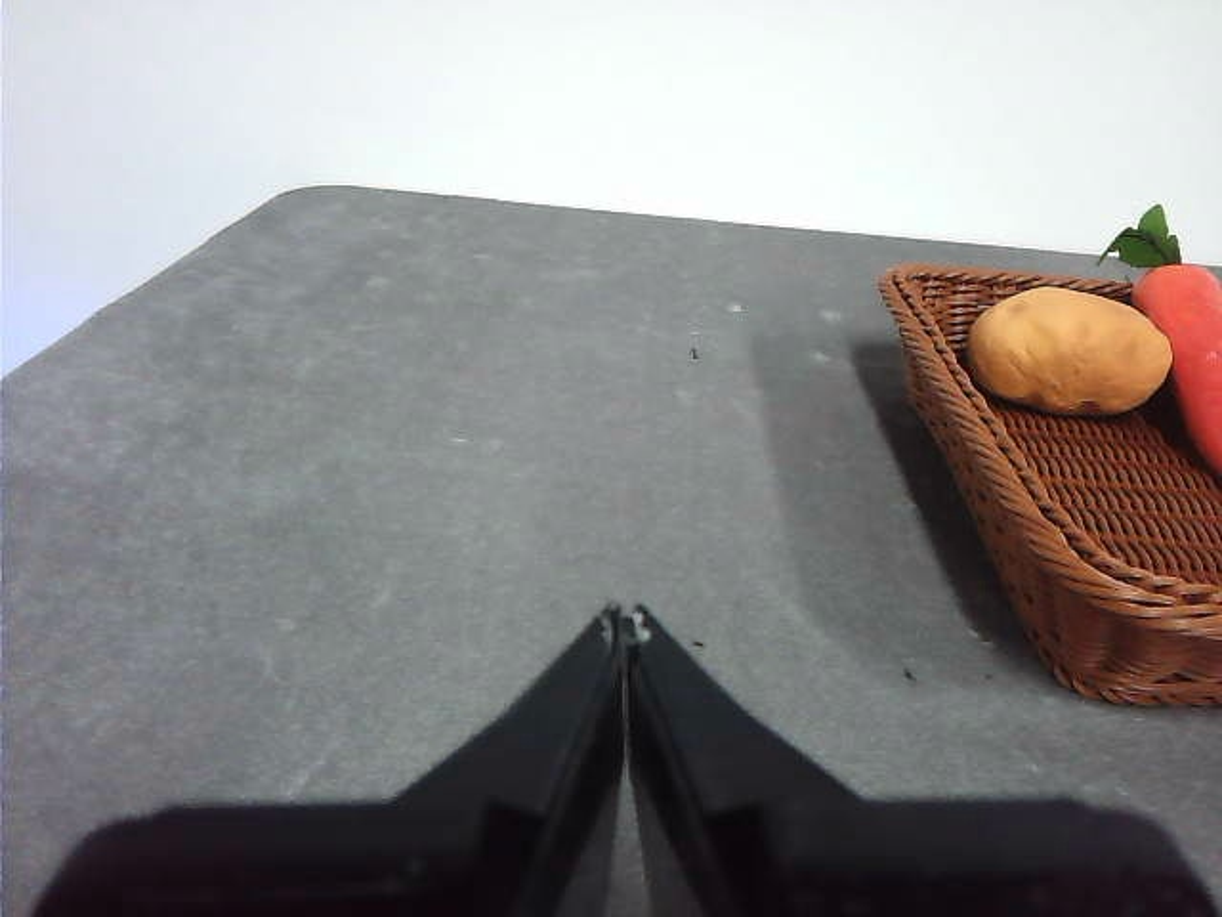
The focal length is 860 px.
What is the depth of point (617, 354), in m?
0.494
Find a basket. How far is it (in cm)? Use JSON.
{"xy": [1096, 511], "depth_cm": 37.4}
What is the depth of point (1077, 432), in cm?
43.1
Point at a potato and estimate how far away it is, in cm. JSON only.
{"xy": [1058, 352], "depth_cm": 41.8}
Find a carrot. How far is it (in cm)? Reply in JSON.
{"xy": [1177, 295], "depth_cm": 43.9}
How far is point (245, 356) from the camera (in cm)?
45.3
